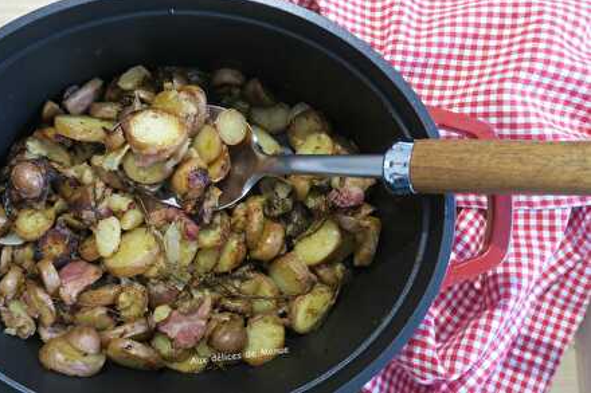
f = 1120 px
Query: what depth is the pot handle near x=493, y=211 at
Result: 61 cm.
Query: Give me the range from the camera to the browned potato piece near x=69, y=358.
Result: 63 cm.
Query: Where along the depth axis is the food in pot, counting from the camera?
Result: 65 cm.
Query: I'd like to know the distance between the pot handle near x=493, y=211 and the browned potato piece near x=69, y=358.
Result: 25 cm.
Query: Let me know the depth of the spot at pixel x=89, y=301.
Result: 64 cm.
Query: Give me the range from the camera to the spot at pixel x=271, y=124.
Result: 68 cm.
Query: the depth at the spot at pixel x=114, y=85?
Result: 67 cm.
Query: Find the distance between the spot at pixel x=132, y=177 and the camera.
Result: 64 cm.
